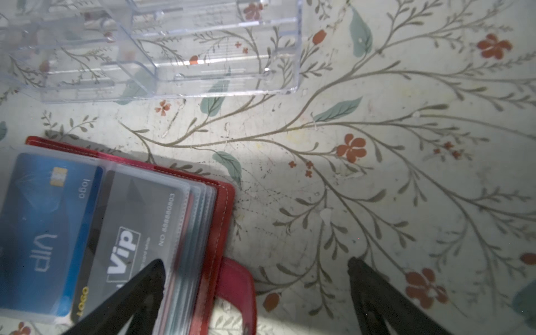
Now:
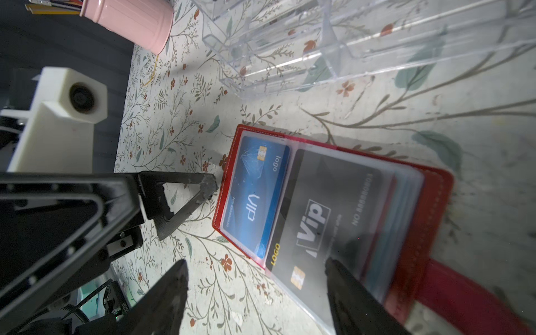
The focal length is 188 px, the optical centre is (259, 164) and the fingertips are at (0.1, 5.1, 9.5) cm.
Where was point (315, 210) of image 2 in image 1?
[126, 237]
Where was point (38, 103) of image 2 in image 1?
out of view
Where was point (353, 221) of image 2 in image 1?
[159, 242]
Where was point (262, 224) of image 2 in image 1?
[65, 269]
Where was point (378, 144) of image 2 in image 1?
[189, 163]
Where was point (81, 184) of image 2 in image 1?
out of view
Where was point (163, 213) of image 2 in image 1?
out of view
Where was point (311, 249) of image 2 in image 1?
[121, 282]
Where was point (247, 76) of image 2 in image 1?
[51, 74]
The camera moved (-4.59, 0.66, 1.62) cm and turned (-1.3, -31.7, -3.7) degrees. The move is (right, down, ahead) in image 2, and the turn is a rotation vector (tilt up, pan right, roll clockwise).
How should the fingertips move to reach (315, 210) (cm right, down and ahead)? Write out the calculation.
Same point in image 1: (126, 237)
Lens distortion: small
Corrected for the turn = (126, 237) rotated by (1.3, 31.7, 3.7) degrees = (244, 215)
Parallax in x = 244 - 315 = -71 px
Pixels from centre = 244 - 259 = -15 px
Depth = (focal length * move right - pixels from centre * move ahead) / parallax = (188 * (-4.59) - (-15) * 1.62) / (-71) = (-862.92 - (-24.3)) / (-71) = -838.62 / (-71) = 11.8 cm
Right of the camera: about 3.5 cm
Down from the camera: about 2.7 cm
From the fingertips = (right, down, depth) - fingertips = (3.5, 2.7, 11.8) - (0.1, 5.1, 9.5) = (3.4, -2.4, 2.3) cm
Would the fingertips close on that exact spot? no
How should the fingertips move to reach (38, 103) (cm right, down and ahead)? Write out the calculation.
Same point in image 1: out of view, so can't triangulate
Depth by eye: about 11.4 cm
Right of the camera: about -13.5 cm
Down from the camera: about -3.4 cm
From the fingertips = (right, down, depth) - fingertips = (-13.5, -3.4, 11.4) - (0.1, 5.1, 9.5) = (-13.6, -8.5, 1.9) cm
Would the fingertips close on that exact spot? no
